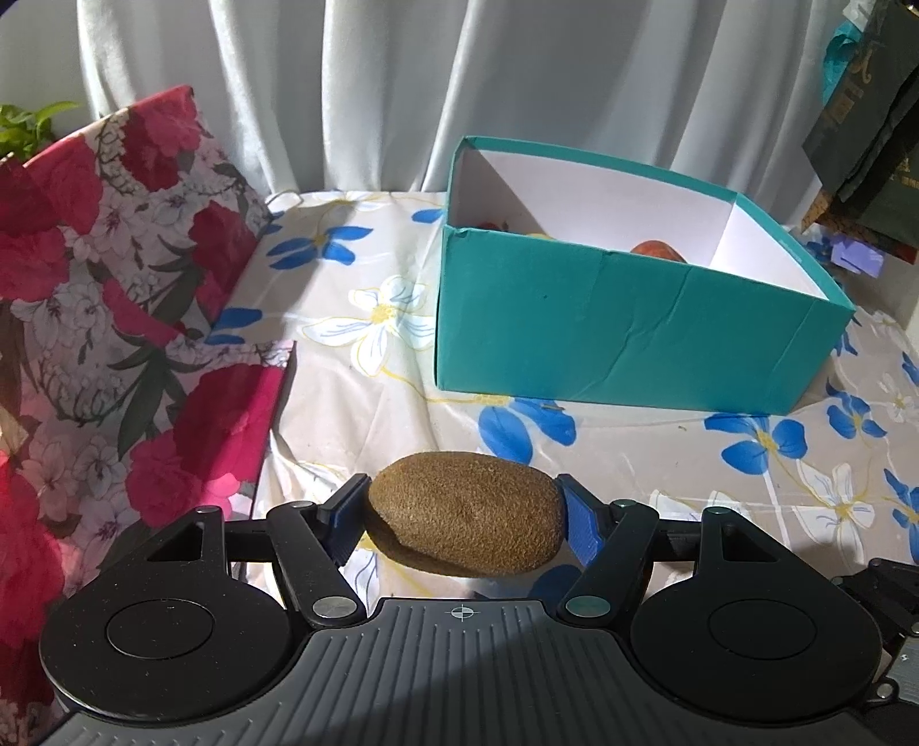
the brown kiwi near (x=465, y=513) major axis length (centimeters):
6
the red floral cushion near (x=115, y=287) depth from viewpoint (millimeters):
221
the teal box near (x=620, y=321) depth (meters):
0.22
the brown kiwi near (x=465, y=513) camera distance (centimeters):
12
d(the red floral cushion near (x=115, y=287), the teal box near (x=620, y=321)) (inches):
13
